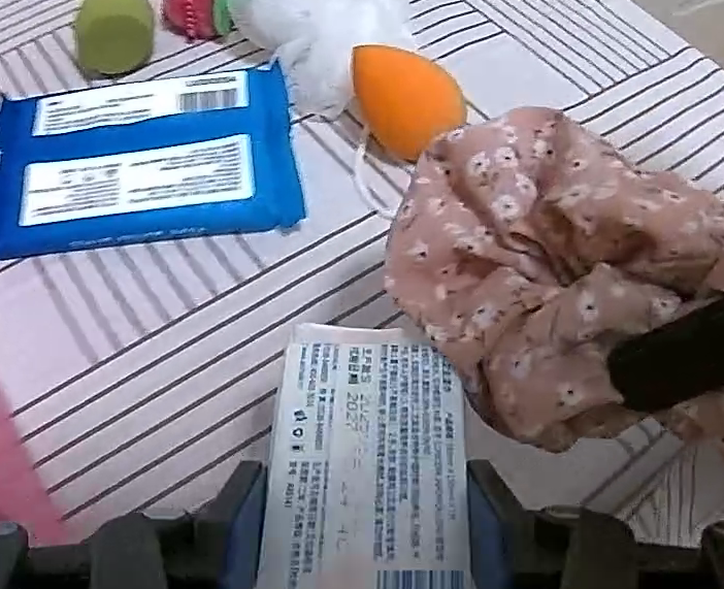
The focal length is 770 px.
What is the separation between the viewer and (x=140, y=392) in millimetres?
251

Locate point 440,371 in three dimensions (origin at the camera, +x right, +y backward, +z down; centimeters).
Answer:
(1.7, -16.7, 1.7)

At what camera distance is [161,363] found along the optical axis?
10.13 inches

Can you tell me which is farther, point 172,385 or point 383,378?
point 172,385

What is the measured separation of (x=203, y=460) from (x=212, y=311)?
0.057 m

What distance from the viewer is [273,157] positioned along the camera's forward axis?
0.292m

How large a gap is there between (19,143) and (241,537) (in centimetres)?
23.6

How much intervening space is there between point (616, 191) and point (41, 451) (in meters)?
0.192

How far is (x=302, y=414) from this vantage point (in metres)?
0.157

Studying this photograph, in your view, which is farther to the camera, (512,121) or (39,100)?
(39,100)

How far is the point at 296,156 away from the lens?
0.295 m

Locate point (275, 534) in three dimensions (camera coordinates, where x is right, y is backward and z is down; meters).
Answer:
(-0.016, -0.138, 0.044)

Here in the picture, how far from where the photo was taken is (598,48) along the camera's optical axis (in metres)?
0.373

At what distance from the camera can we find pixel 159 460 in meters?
0.237

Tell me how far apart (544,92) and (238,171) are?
6.07 inches

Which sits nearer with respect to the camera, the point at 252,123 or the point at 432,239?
the point at 432,239

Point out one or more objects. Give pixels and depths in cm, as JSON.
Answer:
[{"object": "white packet", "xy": [365, 479], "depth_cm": 14.7}]

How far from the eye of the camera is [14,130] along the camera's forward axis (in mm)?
298
